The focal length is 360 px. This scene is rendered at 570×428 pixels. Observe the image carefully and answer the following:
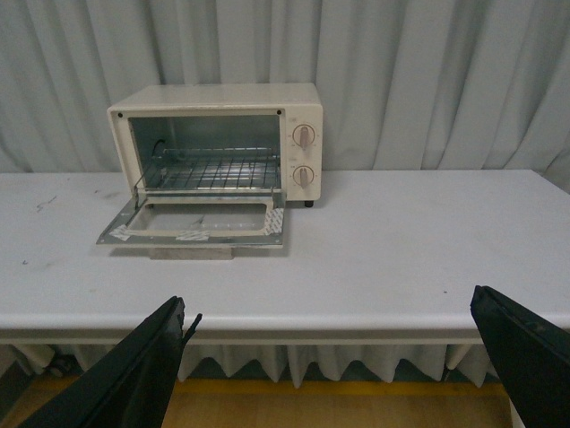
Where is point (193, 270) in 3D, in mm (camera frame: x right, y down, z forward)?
(-134, 82, 519)

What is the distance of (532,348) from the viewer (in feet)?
0.25

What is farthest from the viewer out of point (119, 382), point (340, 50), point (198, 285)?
point (340, 50)

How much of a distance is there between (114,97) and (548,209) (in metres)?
0.89

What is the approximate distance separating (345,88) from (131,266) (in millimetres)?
524

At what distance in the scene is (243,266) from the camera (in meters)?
0.53

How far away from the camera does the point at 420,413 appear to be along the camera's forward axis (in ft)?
3.31

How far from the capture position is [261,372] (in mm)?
1088

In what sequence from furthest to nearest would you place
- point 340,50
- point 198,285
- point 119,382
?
point 340,50 → point 198,285 → point 119,382

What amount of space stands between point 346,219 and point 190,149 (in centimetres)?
36.7

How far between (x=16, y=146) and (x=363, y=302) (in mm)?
853

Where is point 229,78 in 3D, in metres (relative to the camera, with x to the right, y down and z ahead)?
(-0.110, -0.271, 0.717)

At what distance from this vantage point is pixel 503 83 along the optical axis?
716mm

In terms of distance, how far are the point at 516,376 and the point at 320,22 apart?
702 mm

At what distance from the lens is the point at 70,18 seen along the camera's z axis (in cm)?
66.0

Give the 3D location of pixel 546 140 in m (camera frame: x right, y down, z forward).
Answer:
(0.566, -0.159, 0.767)

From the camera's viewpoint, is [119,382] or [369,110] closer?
[119,382]

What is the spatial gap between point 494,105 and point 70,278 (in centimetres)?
84.2

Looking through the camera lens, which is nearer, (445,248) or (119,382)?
(119,382)

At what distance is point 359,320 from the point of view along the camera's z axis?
0.44 metres

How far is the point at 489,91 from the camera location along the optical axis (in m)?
0.72

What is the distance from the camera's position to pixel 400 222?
0.64m
